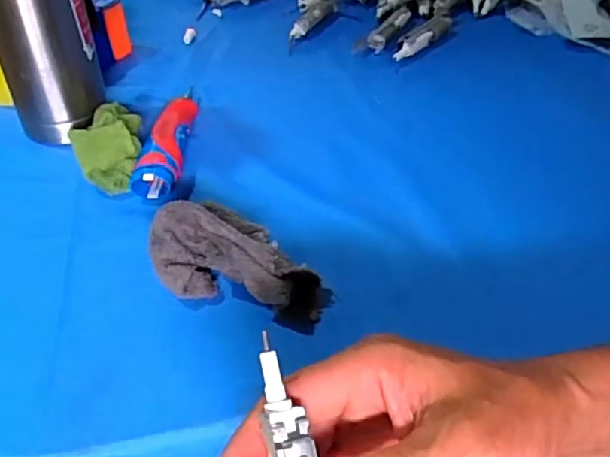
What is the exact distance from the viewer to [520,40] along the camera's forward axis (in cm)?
68.2

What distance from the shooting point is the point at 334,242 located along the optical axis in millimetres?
444

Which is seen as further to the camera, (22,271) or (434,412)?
(22,271)

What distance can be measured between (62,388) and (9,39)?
11.32 inches

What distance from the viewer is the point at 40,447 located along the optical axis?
1.081 feet

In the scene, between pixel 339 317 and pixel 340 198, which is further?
pixel 340 198

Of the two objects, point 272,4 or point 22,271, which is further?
point 272,4

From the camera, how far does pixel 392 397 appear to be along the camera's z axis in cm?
25.3

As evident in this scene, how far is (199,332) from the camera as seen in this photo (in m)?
0.39

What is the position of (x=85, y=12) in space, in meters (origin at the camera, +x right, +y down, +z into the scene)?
(-0.179, -0.176, 0.486)

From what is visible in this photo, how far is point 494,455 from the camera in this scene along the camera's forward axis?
22.6 cm

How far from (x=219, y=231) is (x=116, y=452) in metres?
0.14

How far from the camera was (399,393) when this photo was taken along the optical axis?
0.25 m

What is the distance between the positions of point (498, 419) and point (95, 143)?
37.4 cm

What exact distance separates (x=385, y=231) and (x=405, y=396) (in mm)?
214

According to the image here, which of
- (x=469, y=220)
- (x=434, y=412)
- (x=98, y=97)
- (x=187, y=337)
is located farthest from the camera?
(x=98, y=97)

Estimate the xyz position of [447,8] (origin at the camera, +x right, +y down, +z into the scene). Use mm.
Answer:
(168, -259, 717)

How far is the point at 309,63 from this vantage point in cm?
63.7

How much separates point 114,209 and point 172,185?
4.9 centimetres

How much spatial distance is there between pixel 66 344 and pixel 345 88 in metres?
0.37

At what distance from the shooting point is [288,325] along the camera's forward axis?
391 mm

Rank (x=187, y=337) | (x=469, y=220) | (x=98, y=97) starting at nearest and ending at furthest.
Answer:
(x=187, y=337)
(x=469, y=220)
(x=98, y=97)

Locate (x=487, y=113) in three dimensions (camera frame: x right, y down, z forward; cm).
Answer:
(17.7, -11.1, 59.3)
